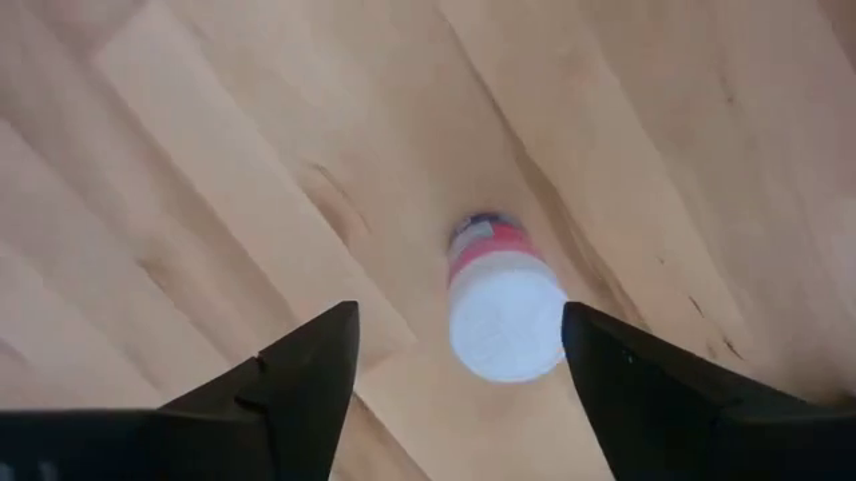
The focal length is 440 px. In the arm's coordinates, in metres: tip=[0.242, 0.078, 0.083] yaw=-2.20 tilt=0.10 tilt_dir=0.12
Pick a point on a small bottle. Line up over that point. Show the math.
Small bottle: pixel (502, 314)
Going straight down, the gripper lands at: (465, 283)
Gap right in the picture ≈ 0.011 m
Gap up in the picture ≈ -0.009 m
Picture right, in the arm's axes = (cos(yaw), sin(yaw)) = (cos(-2.20), sin(-2.20)) = (-0.589, -0.808)
Picture up, in the arm's axes = (-sin(yaw), cos(yaw)) = (0.808, -0.589)
Move = gap right × picture right + gap up × picture up = 0.011 × (-0.589, -0.808) + (-0.009) × (0.808, -0.589) = (-0.014, -0.004) m
New position = tip + move = (0.242, 0.078) + (-0.014, -0.004) = (0.228, 0.074) m
Length of the move = √((-0.014)² + (-0.004)²) = 0.015 m
Lined up to begin with (within 0.02 m)? 0.015 < 0.02, so yes
